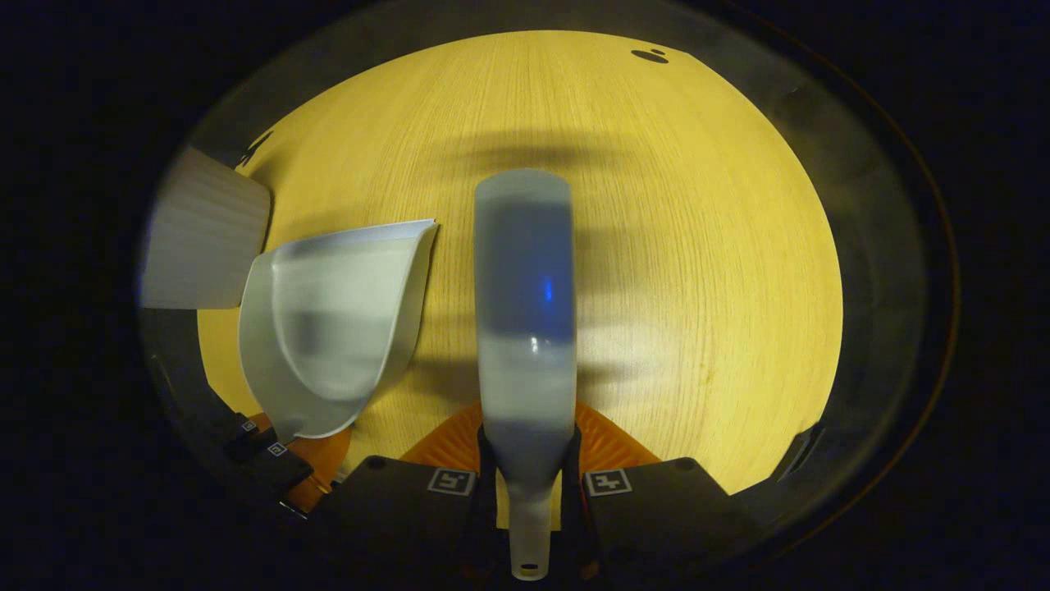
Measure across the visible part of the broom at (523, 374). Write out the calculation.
Real size ≈ 3.6 cm
Edges: (479, 376), (576, 373)
Apparent size = √((576 − 479)² + (376 − 373)²) = 97 px
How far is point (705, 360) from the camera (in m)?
0.136
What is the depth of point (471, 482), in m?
0.062
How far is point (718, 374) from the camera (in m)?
0.134
